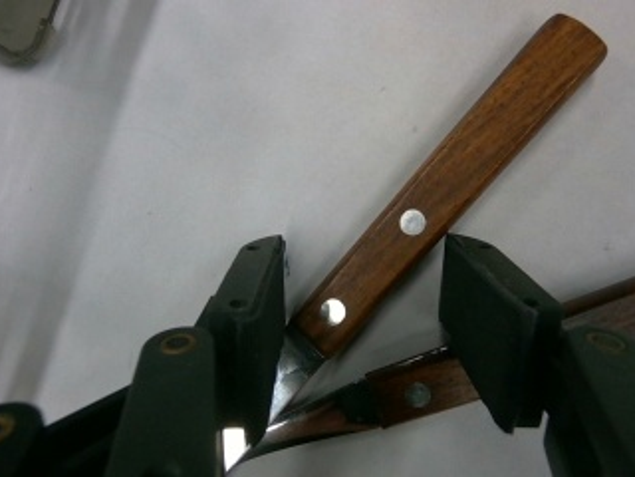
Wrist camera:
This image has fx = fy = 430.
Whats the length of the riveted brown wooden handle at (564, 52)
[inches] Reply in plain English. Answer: In real life, the riveted brown wooden handle at (564, 52) is about 3.7 inches long.
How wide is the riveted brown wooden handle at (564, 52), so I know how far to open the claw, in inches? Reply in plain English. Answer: To grasp the riveted brown wooden handle at (564, 52), the gripper must open about 0.5 inches.
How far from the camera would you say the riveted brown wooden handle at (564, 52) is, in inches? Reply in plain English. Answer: In this image, the depth of the riveted brown wooden handle at (564, 52) is roughly 3.9 inches.
